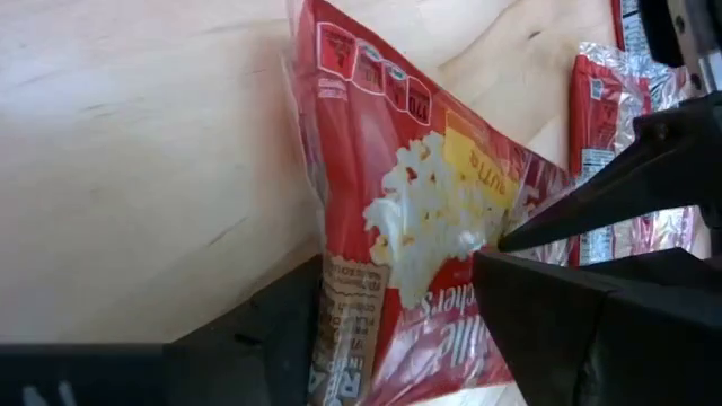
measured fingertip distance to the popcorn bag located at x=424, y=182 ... 3 centimeters
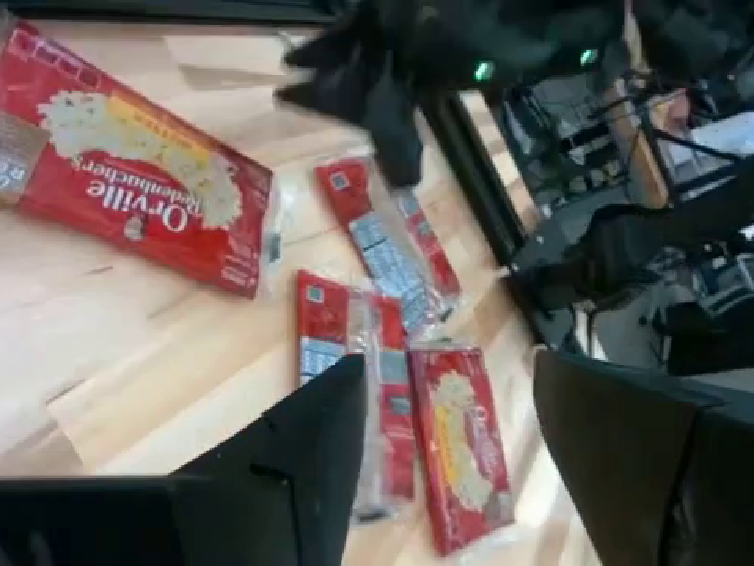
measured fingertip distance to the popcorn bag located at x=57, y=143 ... 29 centimeters
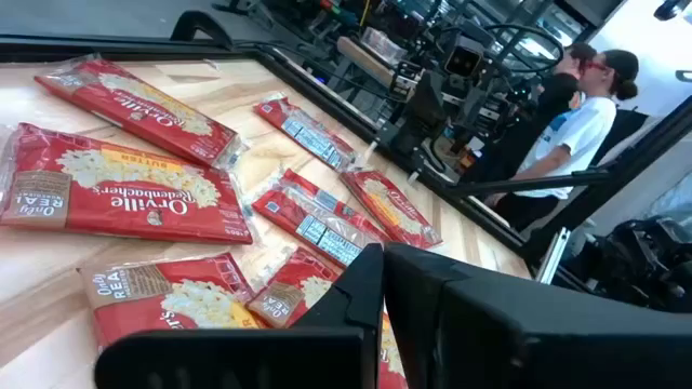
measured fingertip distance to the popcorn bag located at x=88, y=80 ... 41 centimeters
